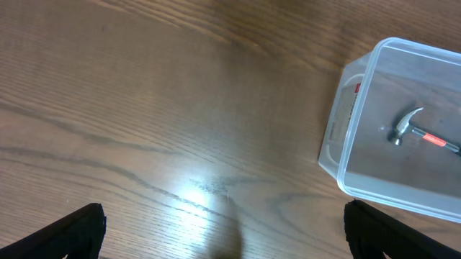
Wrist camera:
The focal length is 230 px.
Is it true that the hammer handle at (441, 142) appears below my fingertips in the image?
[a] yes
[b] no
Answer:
[b]
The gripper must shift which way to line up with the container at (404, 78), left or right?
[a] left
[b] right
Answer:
[b]
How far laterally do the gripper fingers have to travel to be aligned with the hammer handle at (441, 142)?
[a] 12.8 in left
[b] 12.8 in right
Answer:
[b]
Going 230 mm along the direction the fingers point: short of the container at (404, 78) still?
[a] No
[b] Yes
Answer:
[b]
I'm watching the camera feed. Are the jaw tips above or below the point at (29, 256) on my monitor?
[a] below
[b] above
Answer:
[b]
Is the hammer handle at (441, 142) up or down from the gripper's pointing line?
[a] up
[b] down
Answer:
[b]
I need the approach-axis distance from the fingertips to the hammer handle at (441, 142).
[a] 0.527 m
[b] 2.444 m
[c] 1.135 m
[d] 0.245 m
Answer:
[d]
